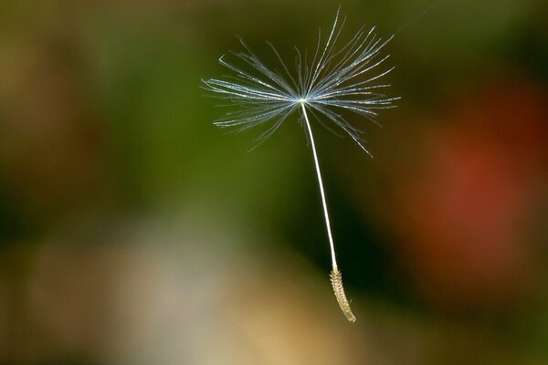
Please tell me how long the seed stem at pixel (334, 269) is.
Answer:
approx. 1.3 cm
Could you tell me the width of the dandelion seed?
Answer:
approx. 1.0 cm
